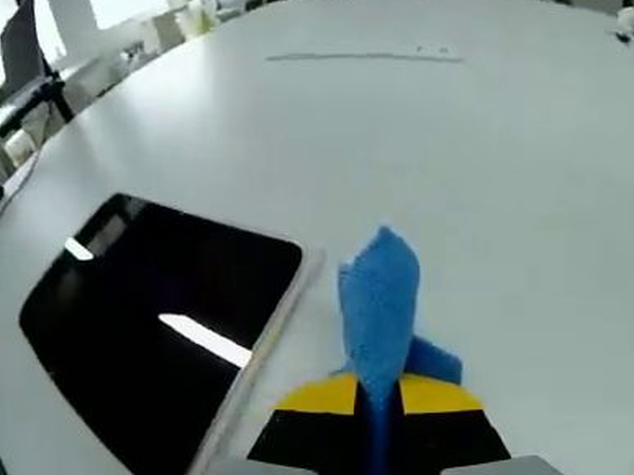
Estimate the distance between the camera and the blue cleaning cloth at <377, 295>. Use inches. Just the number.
4.5

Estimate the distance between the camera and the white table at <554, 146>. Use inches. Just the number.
8.5

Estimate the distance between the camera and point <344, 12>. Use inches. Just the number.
25.1

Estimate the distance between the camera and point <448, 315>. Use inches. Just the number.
6.0

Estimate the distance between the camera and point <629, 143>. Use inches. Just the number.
7.8

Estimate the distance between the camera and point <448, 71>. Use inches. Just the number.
13.1

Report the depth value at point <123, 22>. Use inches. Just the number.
138.7

